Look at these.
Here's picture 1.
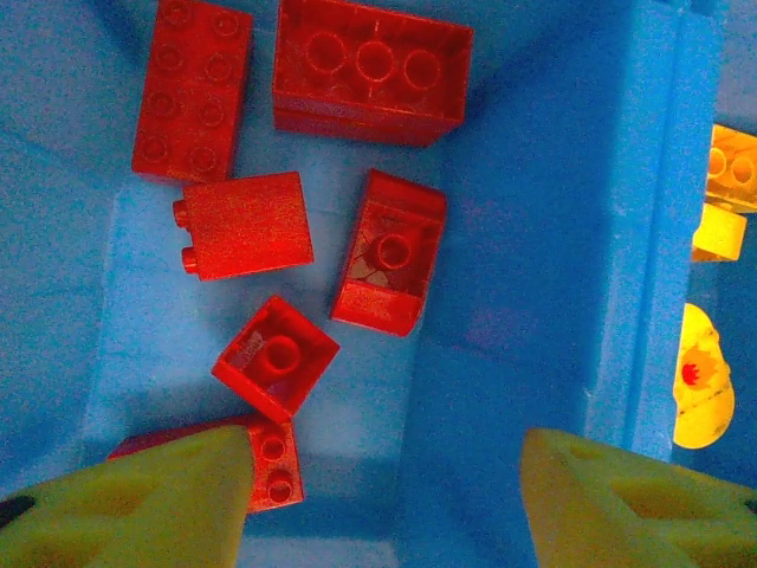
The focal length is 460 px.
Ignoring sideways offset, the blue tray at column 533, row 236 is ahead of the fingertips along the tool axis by 4.8 cm.
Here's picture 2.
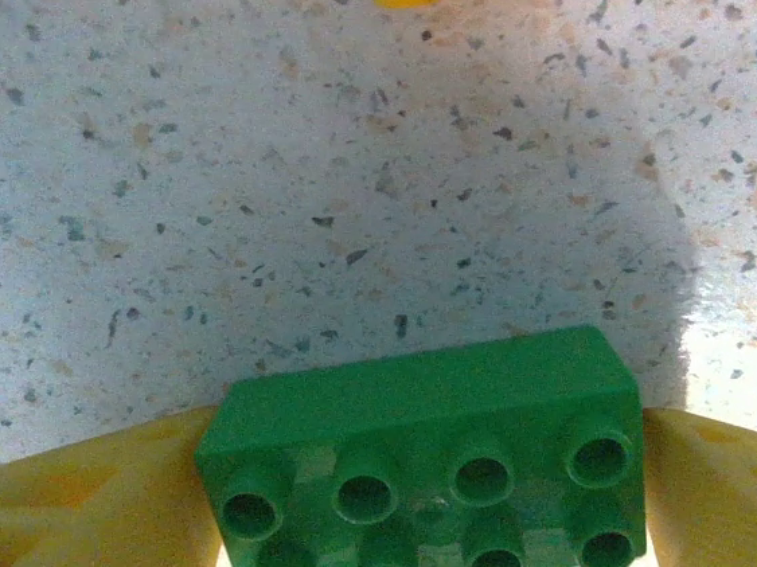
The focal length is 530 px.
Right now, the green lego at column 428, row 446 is 2.0 cm from the gripper tips.
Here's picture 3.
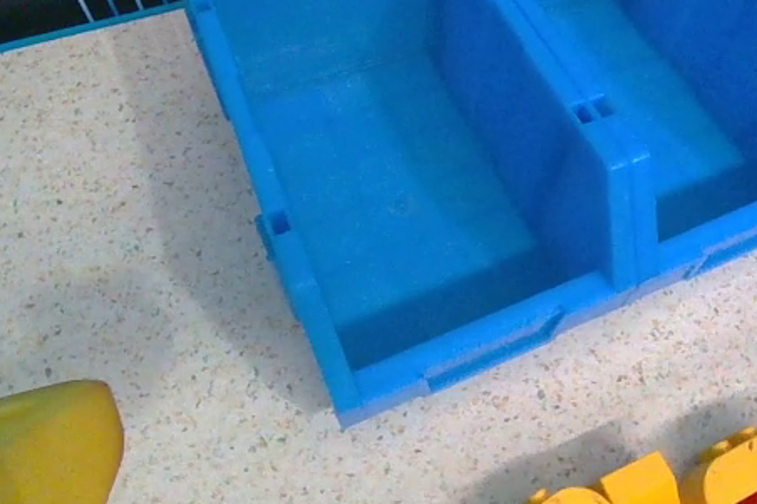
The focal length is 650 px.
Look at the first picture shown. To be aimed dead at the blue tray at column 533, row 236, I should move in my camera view up.
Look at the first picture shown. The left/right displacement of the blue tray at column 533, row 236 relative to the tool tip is 3.9 cm right.
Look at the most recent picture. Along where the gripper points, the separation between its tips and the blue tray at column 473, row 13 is 29.5 cm.
